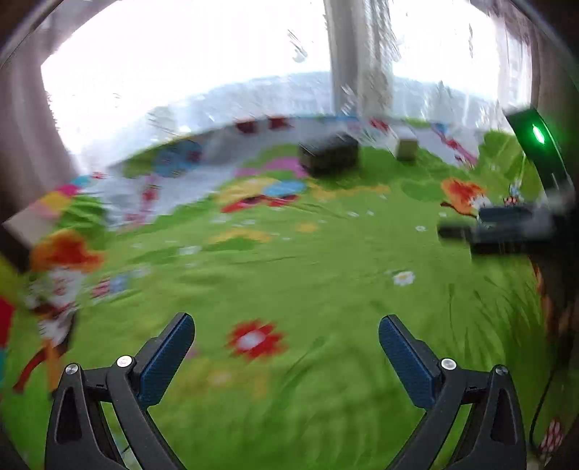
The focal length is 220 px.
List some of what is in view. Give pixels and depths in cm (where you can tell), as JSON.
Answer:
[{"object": "pale vertical post", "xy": [362, 72], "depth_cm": 33.1}, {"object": "small pale block", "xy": [407, 148], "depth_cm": 30.8}, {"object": "green light", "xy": [538, 135]}, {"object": "brown curtain", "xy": [25, 119]}, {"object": "green cartoon-print cloth", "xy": [308, 271], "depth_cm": 18.7}]

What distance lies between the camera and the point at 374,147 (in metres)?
0.35

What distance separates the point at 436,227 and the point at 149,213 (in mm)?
396

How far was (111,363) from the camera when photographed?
0.425 feet

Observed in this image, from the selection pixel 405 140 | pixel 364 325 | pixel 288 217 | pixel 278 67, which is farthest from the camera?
pixel 278 67

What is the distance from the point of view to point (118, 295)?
0.612ft

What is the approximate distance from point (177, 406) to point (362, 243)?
0.21 m

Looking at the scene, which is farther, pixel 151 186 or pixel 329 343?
pixel 151 186

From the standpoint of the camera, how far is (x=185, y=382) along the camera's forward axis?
0.404 feet

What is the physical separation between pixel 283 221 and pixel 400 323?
0.574 feet

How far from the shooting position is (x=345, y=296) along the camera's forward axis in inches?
6.44

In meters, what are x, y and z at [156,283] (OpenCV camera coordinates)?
(-0.128, 0.035, 0.193)

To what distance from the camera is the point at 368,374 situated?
0.12 meters

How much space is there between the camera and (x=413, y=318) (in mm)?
139

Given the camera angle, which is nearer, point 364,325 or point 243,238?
point 364,325

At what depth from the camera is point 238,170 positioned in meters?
0.35

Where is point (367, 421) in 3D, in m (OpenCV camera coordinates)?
(0.049, 0.102, 0.095)

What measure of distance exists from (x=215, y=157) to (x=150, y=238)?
20.1 cm
